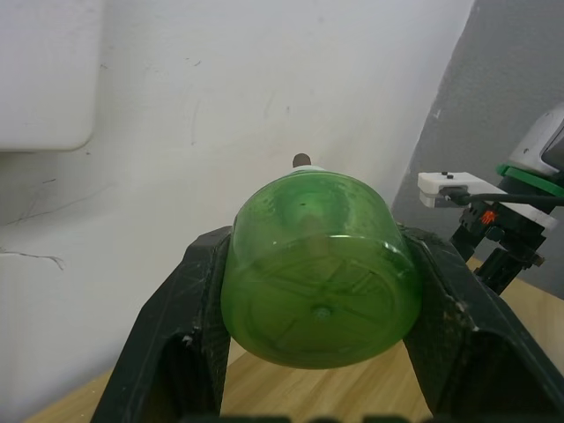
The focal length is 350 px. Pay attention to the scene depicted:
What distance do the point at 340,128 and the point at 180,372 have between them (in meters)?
0.412

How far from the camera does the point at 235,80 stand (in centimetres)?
26.9

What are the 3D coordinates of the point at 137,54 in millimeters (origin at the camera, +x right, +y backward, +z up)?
(-82, -194, 88)

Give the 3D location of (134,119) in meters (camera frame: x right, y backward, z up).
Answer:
(-0.090, -0.211, 0.056)

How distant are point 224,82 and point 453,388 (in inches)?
9.68

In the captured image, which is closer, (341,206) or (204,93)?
(341,206)

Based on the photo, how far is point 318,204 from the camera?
7.2cm

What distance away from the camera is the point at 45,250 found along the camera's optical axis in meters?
0.198

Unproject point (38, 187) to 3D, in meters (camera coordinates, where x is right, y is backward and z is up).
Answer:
(-0.127, -0.178, 0.012)

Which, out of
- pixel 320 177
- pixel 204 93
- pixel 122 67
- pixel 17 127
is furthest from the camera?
pixel 204 93

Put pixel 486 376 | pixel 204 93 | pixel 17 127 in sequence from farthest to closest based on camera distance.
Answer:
pixel 204 93, pixel 17 127, pixel 486 376

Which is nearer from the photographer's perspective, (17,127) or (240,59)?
(17,127)

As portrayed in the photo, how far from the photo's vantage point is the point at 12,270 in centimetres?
18.8

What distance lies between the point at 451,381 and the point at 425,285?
0.70 inches

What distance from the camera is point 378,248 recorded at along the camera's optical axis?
65 millimetres

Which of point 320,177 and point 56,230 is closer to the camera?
point 320,177

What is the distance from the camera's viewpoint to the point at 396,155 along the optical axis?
0.664 m

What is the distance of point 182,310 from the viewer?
6.2 centimetres

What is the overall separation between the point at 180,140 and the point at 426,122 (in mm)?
617

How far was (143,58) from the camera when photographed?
198 millimetres

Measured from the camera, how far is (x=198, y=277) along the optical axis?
0.069 m

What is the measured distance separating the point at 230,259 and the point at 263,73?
0.251 m

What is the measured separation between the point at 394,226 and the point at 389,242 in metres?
0.011
